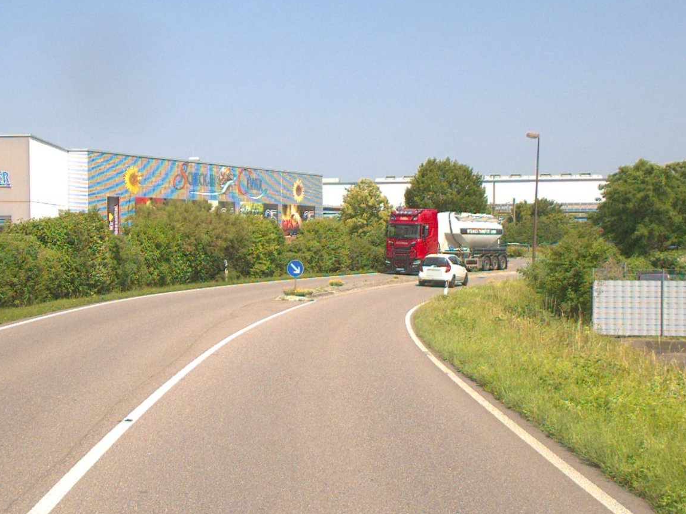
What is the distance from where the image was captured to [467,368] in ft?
46.0

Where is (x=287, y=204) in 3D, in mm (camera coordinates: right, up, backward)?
(-4343, 3952, -75737)

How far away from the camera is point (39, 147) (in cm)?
4863

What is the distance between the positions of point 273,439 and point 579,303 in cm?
3239

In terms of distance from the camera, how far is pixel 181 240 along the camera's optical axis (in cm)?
4055

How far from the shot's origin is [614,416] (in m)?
8.83

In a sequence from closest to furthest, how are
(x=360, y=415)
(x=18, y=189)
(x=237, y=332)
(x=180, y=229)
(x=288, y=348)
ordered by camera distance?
(x=360, y=415), (x=288, y=348), (x=237, y=332), (x=180, y=229), (x=18, y=189)

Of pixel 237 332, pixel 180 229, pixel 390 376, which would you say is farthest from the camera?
pixel 180 229

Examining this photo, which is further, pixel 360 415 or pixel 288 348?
pixel 288 348

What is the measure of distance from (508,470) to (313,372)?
6.31 metres

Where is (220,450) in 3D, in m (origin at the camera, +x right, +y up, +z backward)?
(-0.99, -1.50, -7.78)

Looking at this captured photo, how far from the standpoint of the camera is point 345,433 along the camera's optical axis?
8.79 metres

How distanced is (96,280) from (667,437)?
2511cm

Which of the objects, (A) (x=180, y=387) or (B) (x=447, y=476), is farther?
(A) (x=180, y=387)

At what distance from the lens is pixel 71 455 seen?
727 centimetres

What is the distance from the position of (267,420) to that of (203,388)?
7.35ft

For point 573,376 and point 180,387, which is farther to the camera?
point 573,376

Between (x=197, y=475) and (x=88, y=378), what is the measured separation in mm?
5469

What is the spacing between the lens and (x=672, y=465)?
268 inches

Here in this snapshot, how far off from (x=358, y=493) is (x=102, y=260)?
2596 cm

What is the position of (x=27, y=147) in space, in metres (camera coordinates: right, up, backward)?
(-15.66, 5.19, -46.91)

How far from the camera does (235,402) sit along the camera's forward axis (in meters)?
10.5

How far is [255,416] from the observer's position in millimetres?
9566
